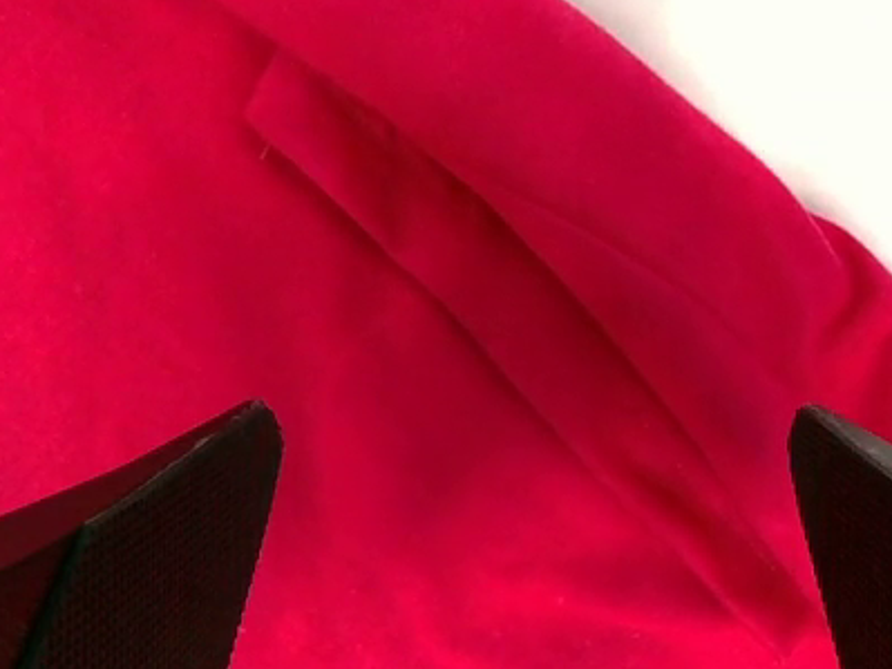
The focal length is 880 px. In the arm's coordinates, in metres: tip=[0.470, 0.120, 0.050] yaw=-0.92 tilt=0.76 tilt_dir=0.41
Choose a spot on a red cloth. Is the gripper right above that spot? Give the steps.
Red cloth: pixel (206, 128)
Where the gripper would land: (499, 388)
Offset right in the picture ≈ -0.054 m
Offset up in the picture ≈ 0.050 m
Picture right, in the arm's axes = (cos(yaw), sin(yaw)) = (cos(-0.92), sin(-0.92)) = (0.606, -0.796)
Picture up, in the arm's axes = (-sin(yaw), cos(yaw)) = (0.796, 0.606)
Move = offset right × picture right + offset up × picture up = -0.054 × (0.606, -0.796) + 0.050 × (0.796, 0.606) = (0.007, 0.073) m
Target = tip + move = (0.470, 0.120) + (0.007, 0.073) = (0.477, 0.193) m
Distance to move = √(0.007² + 0.073²) = 0.073 m
Lined up (within 0.02 m)? 0.073 ≥ 0.02, so no
